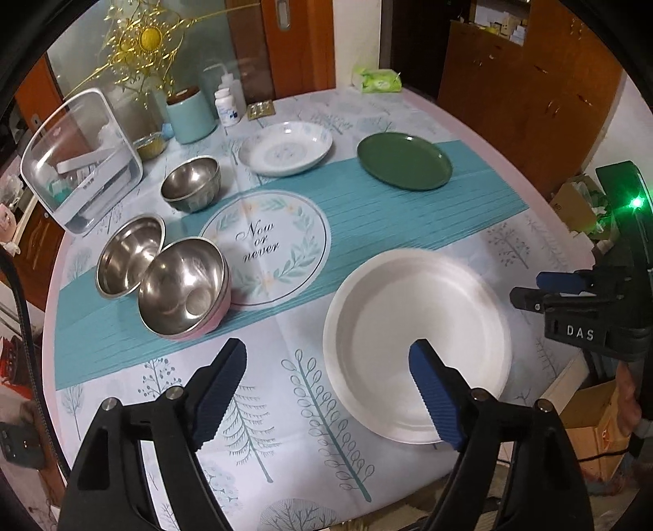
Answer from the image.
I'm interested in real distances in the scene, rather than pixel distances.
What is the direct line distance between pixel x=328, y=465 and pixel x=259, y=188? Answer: 0.409 meters
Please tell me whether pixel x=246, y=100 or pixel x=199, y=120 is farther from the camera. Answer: pixel x=246, y=100
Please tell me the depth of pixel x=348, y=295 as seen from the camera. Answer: 0.277 meters
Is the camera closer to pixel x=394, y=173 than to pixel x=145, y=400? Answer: nope
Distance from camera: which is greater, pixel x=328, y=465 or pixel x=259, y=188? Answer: pixel x=259, y=188
